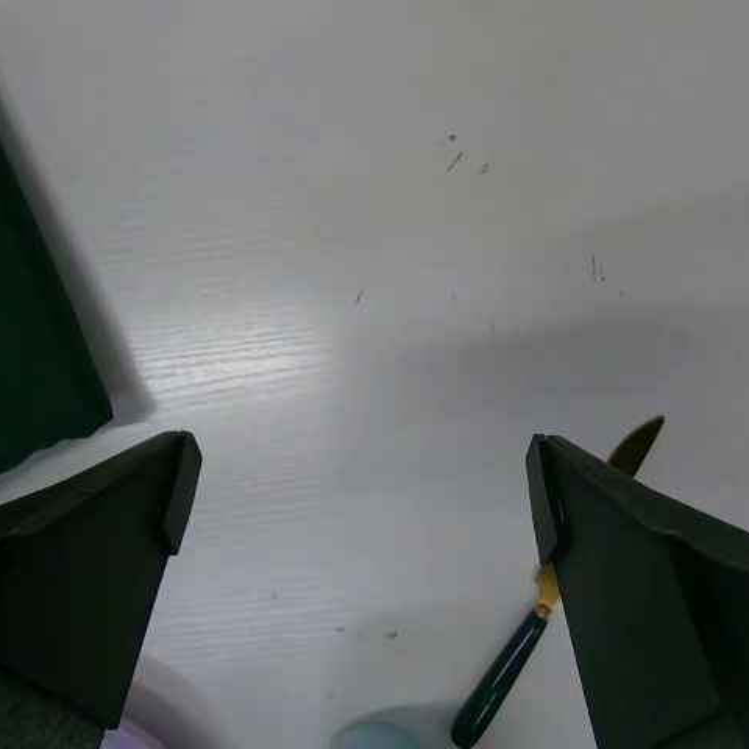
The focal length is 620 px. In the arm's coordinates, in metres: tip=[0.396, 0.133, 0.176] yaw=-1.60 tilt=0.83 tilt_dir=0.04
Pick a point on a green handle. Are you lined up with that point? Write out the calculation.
Green handle: at (479, 710)
Where the gripper would land, going straight down: (395, 394)
Offset right in the image ≈ 0.045 m
Offset up in the image ≈ -0.162 m
Image right, in the arm's axes = (cos(yaw), sin(yaw)) = (cos(-1.60), sin(-1.60)) = (-0.029, -1.000)
Image up, in the arm's axes = (-sin(yaw), cos(yaw)) = (1.000, -0.029)
Move = offset right × image right + offset up × image up = 0.045 × (-0.029, -1.000) + (-0.162) × (1.000, -0.029) = (-0.163, -0.040) m
New position = tip + move = (0.396, 0.133) + (-0.163, -0.040) = (0.233, 0.093) m
Distance to move = √((-0.163)² + (-0.040)²) = 0.168 m
Lined up (within 0.02 m)? 0.168 ≥ 0.02, so no
